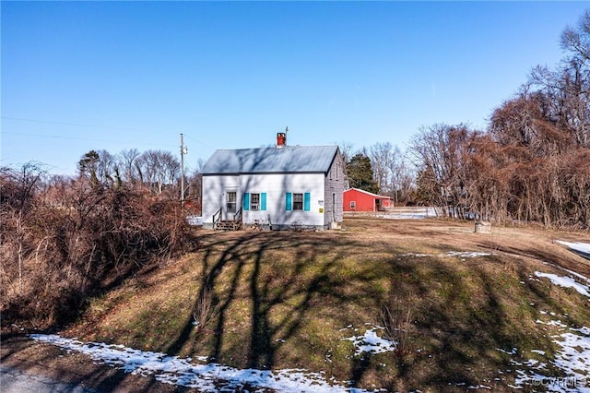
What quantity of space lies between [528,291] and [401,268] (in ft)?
9.61

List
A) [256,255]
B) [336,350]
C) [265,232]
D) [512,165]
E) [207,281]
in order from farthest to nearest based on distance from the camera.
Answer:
[512,165]
[265,232]
[256,255]
[207,281]
[336,350]

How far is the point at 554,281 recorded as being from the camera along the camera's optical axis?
9.46m

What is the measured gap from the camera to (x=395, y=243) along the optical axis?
1358 centimetres

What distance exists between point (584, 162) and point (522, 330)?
2146cm

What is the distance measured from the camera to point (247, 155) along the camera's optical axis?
906 inches

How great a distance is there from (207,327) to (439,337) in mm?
4450

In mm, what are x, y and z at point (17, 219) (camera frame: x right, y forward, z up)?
(-6618, 9000, -540)

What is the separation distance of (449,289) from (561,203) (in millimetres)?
20522

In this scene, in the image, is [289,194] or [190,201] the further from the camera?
[289,194]

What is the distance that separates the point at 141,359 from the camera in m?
6.32

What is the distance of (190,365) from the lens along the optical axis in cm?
607

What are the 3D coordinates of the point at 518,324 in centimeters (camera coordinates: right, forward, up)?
(434, 731, -248)

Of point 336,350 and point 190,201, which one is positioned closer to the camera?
point 336,350

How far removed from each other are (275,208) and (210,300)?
490 inches

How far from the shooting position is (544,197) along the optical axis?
24.6 meters

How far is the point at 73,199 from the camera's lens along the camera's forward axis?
9.71 meters

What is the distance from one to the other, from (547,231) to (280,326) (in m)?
22.0

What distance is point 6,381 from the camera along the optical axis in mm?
5523

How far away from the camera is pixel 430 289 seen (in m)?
8.81

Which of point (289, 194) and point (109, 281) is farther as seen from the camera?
point (289, 194)

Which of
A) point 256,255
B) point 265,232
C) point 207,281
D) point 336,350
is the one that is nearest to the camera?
point 336,350

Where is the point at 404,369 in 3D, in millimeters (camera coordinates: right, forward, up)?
(1682, 5801, -2662)
